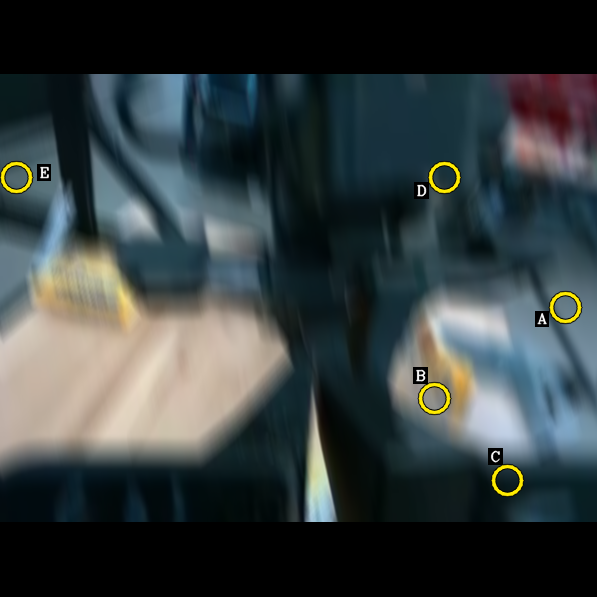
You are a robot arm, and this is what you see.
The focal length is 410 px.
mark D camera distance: 12.6 centimetres
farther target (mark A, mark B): Mark A
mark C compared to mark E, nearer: Mark C
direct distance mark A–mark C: 312.9 centimetres
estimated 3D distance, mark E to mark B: 265.5 centimetres
